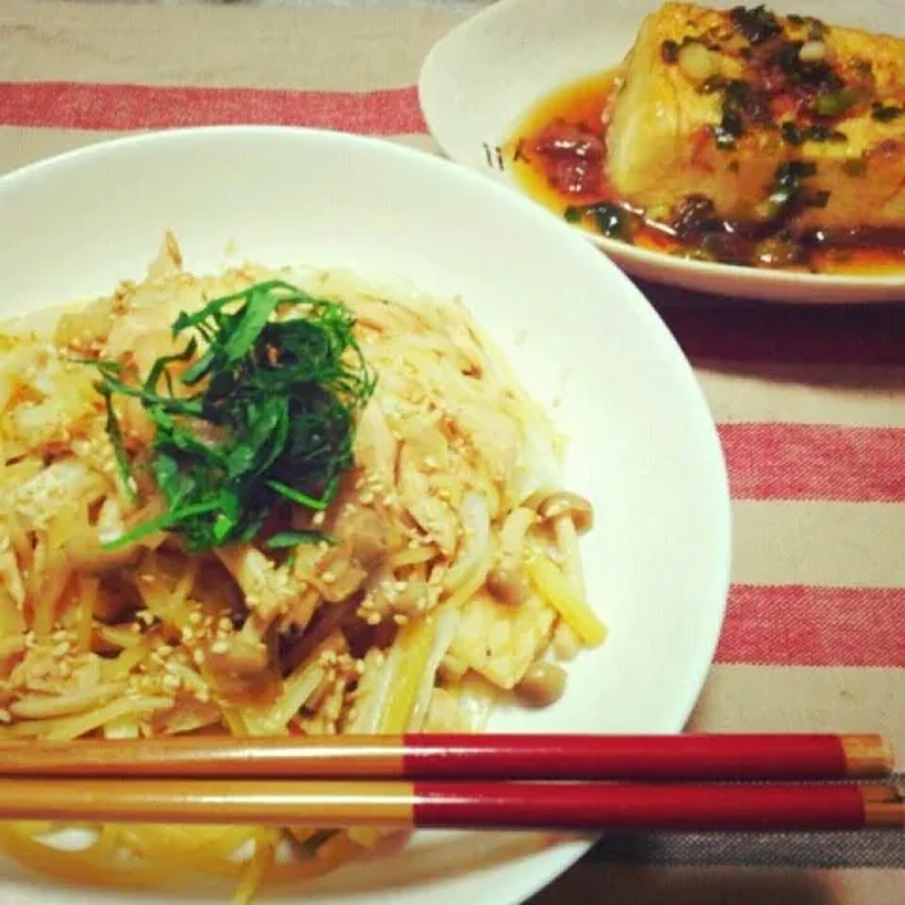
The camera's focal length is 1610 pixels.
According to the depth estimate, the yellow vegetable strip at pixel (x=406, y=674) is 354 mm from the camera.
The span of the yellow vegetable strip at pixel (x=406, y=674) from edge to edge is 8 mm.
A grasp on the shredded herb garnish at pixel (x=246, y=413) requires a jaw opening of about 59 mm.
